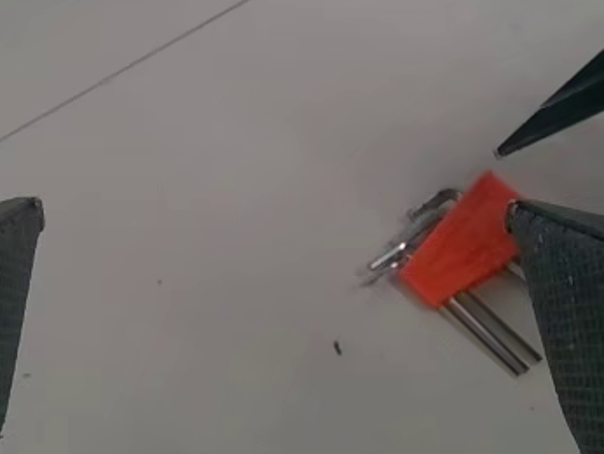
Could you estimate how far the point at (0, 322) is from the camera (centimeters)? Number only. 8.0
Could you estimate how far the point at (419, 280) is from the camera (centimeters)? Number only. 21.2
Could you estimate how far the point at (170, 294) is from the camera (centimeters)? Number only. 21.0
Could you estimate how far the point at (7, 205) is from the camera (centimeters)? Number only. 8.9
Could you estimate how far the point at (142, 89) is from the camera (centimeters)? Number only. 26.7
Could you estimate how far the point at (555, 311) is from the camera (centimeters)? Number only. 9.6
